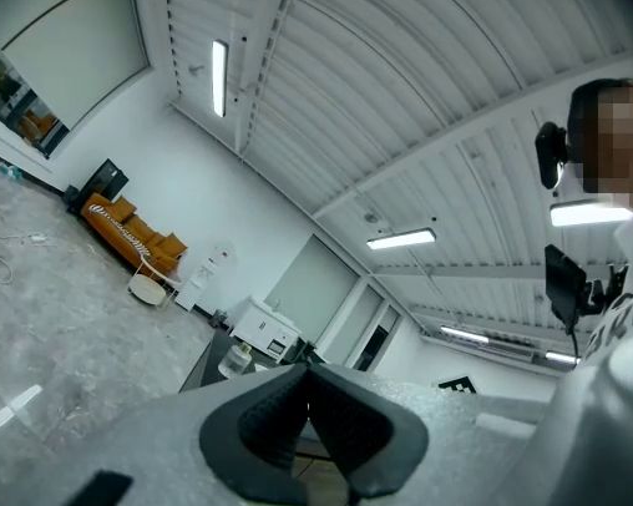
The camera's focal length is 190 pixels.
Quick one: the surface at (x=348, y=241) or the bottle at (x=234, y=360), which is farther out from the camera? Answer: the surface at (x=348, y=241)
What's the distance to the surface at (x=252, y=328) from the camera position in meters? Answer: 2.70 m
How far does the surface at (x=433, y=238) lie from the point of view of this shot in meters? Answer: 2.04 m
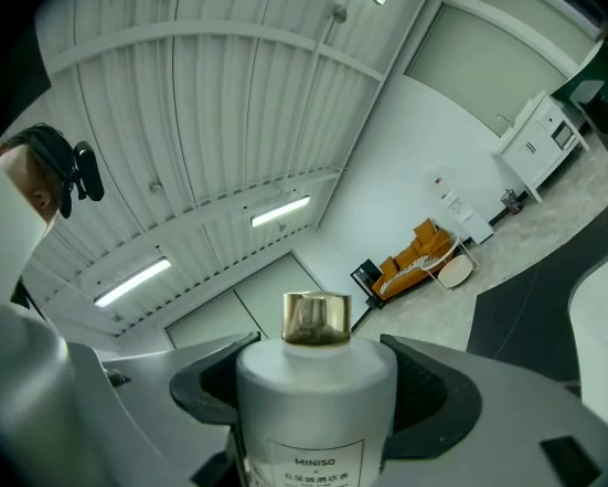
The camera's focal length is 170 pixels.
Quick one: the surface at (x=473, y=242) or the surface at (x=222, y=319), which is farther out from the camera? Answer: the surface at (x=222, y=319)
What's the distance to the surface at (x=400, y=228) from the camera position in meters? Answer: 2.90 m
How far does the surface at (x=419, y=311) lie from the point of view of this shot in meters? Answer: 1.81 m
